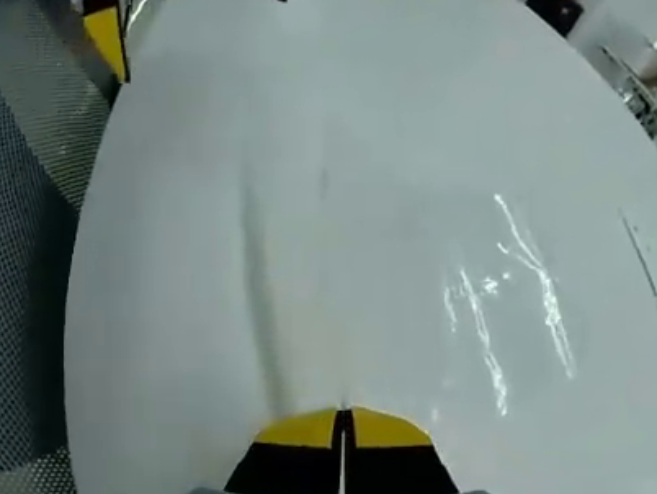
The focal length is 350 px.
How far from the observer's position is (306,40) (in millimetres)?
333

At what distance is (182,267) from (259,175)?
81 mm

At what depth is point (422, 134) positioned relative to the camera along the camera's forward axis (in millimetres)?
293

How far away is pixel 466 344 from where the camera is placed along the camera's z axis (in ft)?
0.66

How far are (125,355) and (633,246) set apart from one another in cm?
53.2

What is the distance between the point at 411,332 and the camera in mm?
197

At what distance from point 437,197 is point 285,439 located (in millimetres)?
217

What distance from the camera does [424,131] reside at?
0.969ft

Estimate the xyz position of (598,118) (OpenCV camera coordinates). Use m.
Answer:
(0.552, -0.261, 0.513)

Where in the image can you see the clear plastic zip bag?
(512, 296)

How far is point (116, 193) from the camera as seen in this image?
0.19m

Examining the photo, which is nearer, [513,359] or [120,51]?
[120,51]

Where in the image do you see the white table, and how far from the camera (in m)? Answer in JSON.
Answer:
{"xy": [357, 67], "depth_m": 0.324}

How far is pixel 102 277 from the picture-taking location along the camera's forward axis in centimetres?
16.7

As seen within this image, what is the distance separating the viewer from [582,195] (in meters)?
0.33

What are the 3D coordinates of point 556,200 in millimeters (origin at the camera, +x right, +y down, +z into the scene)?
(240, -48, 306)

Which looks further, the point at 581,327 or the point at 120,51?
the point at 581,327

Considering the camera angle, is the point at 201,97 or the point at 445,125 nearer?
the point at 201,97

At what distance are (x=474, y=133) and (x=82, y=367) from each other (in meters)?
0.38
